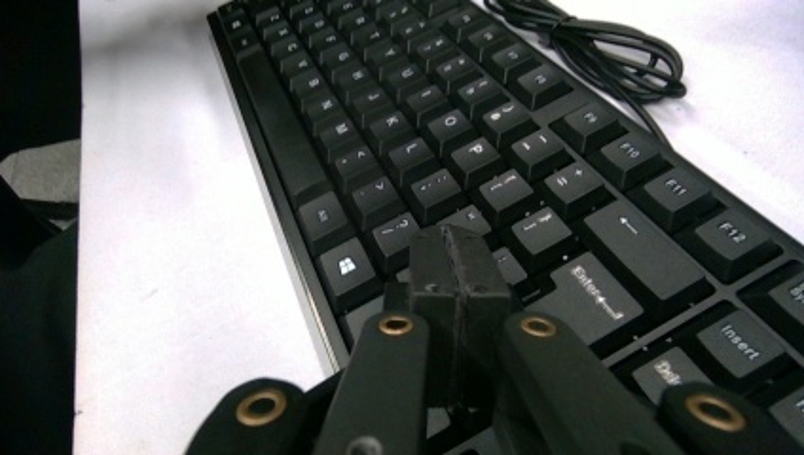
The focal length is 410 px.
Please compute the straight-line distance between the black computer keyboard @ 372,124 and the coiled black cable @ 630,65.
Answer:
Around 4.5 inches, point to point.
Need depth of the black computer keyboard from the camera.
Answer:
It's roughly 6.6 inches from the lens.
